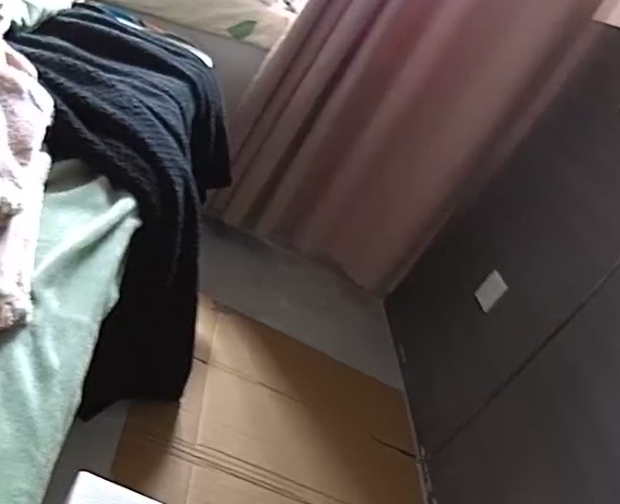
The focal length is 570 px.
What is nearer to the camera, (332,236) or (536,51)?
(536,51)

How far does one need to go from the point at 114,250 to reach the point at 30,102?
0.501 feet

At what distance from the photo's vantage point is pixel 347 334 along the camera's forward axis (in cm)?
153.6

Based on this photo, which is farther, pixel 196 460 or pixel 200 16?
pixel 200 16

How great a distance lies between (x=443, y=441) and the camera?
1.23 m

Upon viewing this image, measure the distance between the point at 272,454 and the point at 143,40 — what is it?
808mm

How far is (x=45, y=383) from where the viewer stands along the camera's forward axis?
30.9cm

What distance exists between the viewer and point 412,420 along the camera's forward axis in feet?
4.50

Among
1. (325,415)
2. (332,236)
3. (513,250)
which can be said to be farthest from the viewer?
(332,236)

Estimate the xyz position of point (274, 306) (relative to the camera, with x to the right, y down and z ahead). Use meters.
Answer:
(-0.091, 0.139, 1.450)

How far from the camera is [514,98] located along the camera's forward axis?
1.46 meters

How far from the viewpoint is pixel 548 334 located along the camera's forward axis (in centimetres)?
111.1

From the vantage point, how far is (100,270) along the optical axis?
1.452 feet

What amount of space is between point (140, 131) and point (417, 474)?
974 millimetres

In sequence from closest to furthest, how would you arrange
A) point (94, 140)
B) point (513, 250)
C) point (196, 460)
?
point (94, 140), point (196, 460), point (513, 250)

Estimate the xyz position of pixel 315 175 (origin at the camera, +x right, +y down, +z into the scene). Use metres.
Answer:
(0.019, -0.210, 1.563)

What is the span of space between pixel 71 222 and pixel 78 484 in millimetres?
263

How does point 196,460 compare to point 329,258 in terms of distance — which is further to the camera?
point 329,258

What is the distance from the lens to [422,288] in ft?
5.45

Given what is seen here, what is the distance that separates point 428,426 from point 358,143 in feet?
2.45

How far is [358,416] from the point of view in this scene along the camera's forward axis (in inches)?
49.49

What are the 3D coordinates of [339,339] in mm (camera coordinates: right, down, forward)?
(77, 228, 1495)

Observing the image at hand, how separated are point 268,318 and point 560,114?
97.4 cm
